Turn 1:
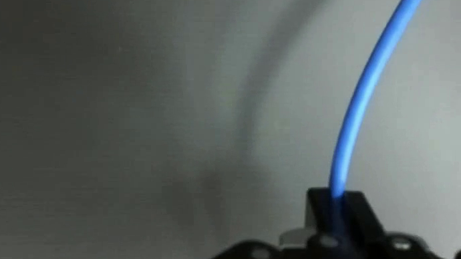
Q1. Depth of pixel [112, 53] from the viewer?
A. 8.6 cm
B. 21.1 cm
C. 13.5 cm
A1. B

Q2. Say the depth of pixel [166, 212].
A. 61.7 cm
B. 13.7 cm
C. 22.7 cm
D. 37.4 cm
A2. C

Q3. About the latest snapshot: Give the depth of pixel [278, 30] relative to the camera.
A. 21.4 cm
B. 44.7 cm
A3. A

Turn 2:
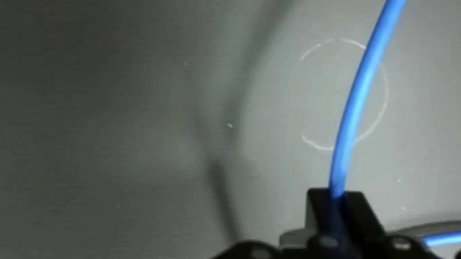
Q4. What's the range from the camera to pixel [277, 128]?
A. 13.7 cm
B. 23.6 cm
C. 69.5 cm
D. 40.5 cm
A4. B

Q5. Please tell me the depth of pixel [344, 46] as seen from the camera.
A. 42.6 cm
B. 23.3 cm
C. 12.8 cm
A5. B

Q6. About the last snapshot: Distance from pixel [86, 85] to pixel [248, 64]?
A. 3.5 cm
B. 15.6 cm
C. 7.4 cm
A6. C

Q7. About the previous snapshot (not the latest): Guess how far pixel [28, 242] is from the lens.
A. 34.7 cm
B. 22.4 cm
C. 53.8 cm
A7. B

